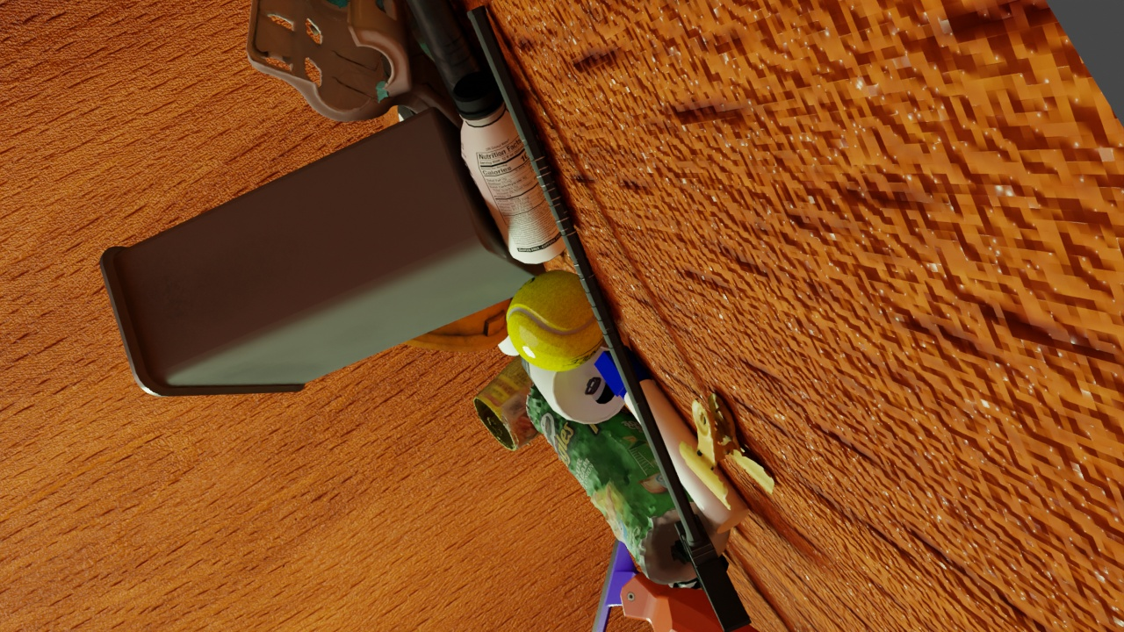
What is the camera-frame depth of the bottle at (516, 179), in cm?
43.5
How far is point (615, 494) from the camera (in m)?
0.60
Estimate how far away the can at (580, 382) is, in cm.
60.7
